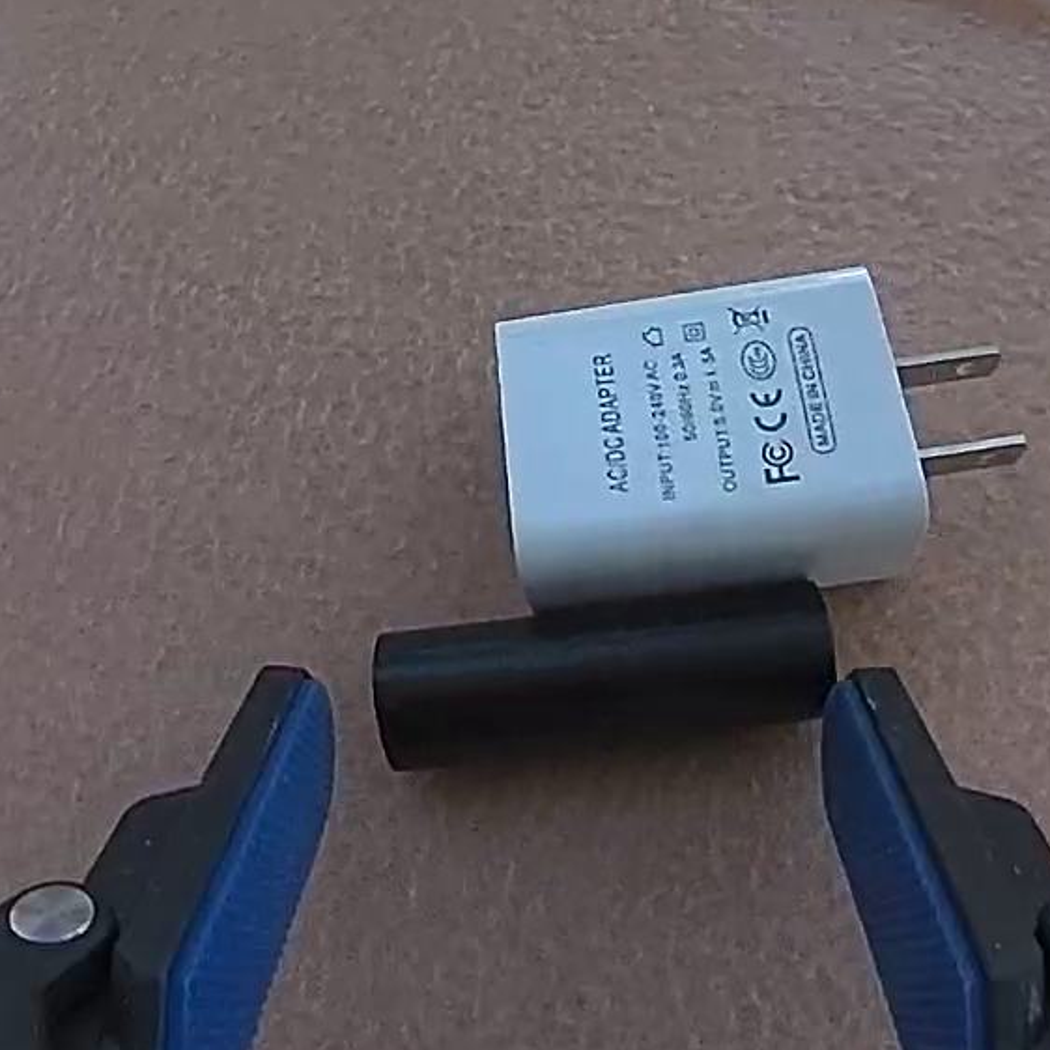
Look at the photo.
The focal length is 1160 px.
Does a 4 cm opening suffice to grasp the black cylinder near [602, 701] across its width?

Yep

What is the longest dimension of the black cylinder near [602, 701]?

5.2 cm

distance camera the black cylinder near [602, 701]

12.4 cm

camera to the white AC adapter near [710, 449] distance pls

12.7 cm

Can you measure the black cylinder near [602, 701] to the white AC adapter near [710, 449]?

3.0 cm

